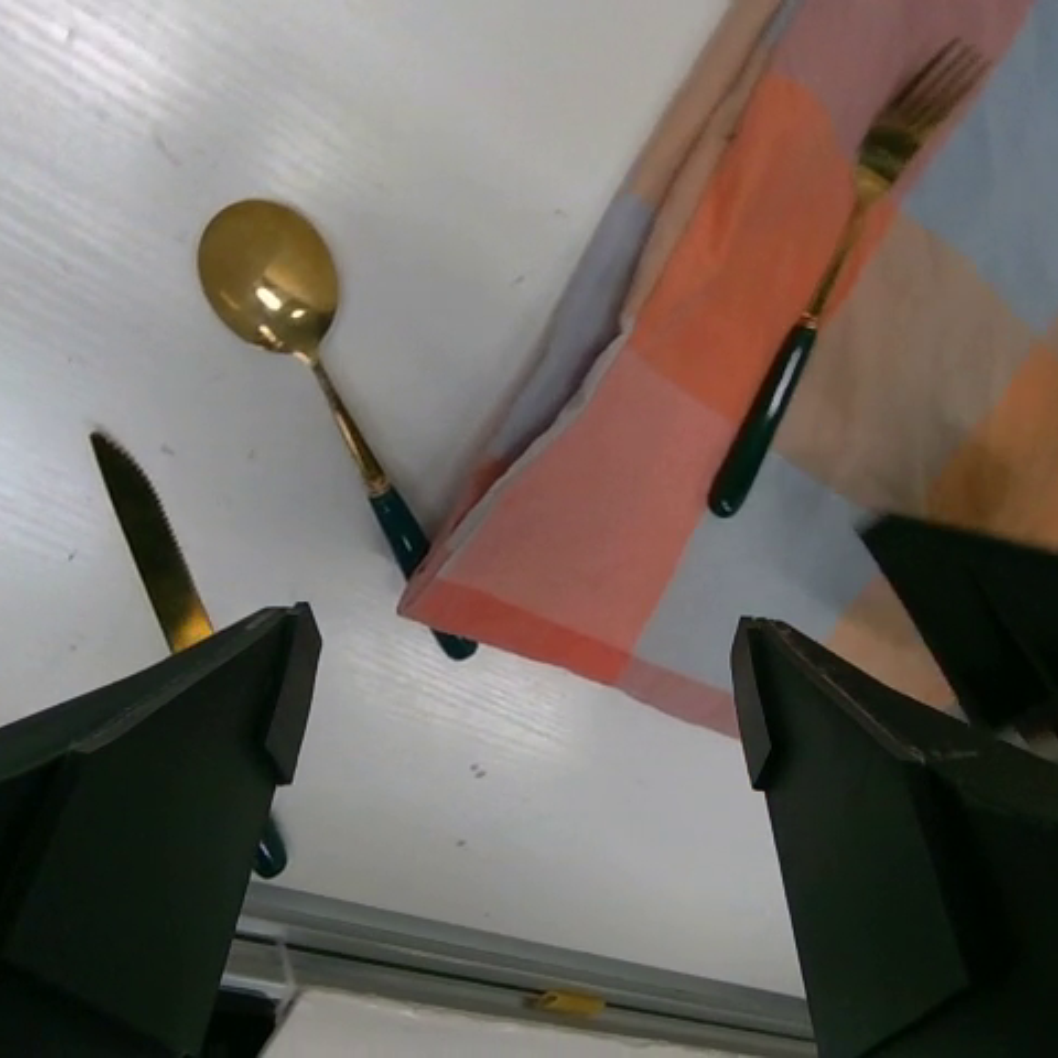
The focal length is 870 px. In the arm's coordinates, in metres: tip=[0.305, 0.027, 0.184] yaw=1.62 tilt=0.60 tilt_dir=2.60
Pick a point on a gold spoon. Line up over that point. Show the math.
Gold spoon: at (267, 265)
Going straight down, the gripper lands at: (362, 403)
Error right in the image ~ -0.027 m
Error up in the image ~ 0.047 m
Image right, in the arm's axes = (cos(yaw), sin(yaw)) = (cos(1.62), sin(1.62)) = (-0.049, 0.999)
Image up, in the arm's axes = (-sin(yaw), cos(yaw)) = (-0.999, -0.049)
Move = error right * image right + error up * image up = -0.027 * (-0.049, 0.999) + 0.047 * (-0.999, -0.049) = (-0.046, -0.029) m
Target = tip + move = (0.305, 0.027) + (-0.046, -0.029) = (0.259, -0.002) m
Length of the move = sqrt((-0.046)**2 + (-0.029)**2) = 0.054 m
Already lined up (within 0.02 m)? 0.054 >= 0.02, so no
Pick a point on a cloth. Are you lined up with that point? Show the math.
Cloth: at (1030, 373)
Going straight down, the gripper lands at: (362, 403)
Error right in the image ~ 0.295 m
Error up in the image ~ -0.008 m (measured parallel to the ground, though from here the point appears above the landing spot)
Image right, in the arm's axes = (cos(yaw), sin(yaw)) = (cos(1.62), sin(1.62)) = (-0.049, 0.999)
Image up, in the arm's axes = (-sin(yaw), cos(yaw)) = (-0.999, -0.049)
Move = error right * image right + error up * image up = 0.295 * (-0.049, 0.999) + (-0.008) * (-0.999, -0.049) = (-0.006, 0.295) m
Target = tip + move = (0.305, 0.027) + (-0.006, 0.295) = (0.299, 0.322) m
Length of the move = sqrt((-0.006)**2 + 0.295**2) = 0.295 m
Lined up (within 0.02 m)? 0.295 >= 0.02, so no
